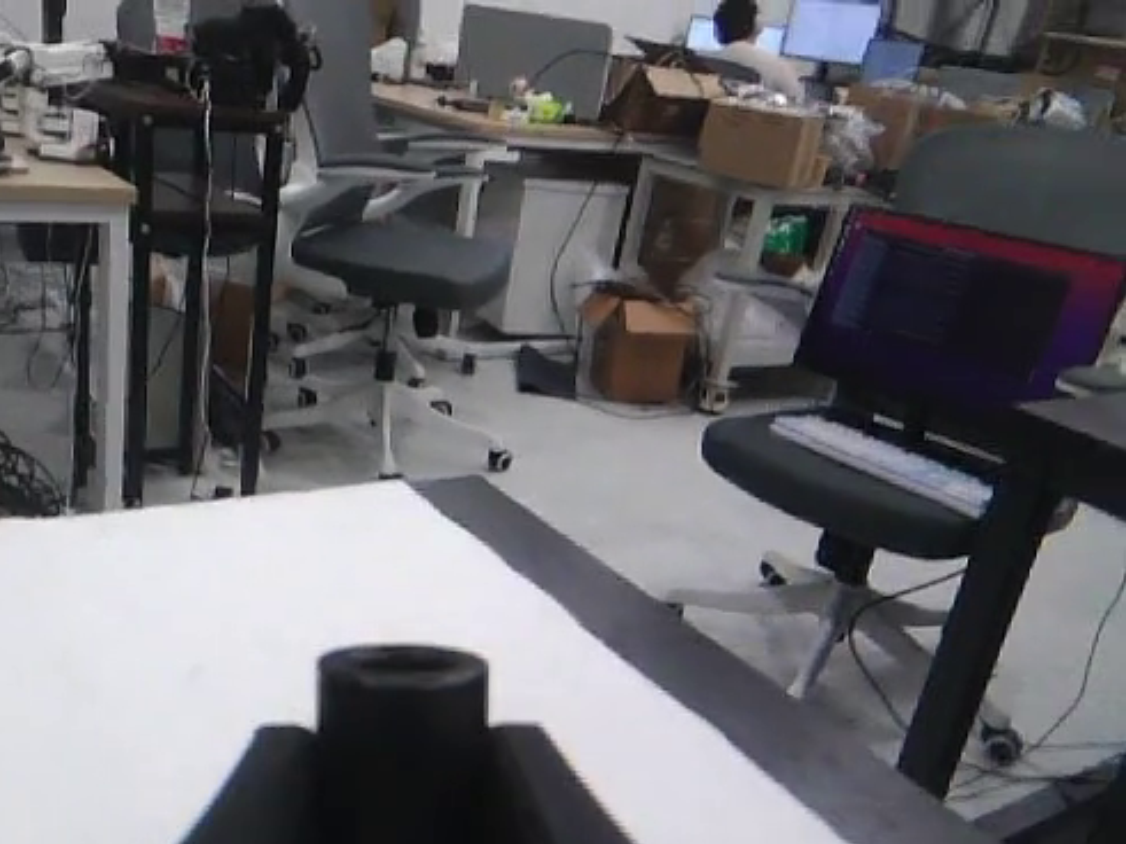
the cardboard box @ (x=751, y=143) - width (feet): 0.6
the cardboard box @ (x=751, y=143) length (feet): 1.1
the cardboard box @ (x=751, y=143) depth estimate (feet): 10.4
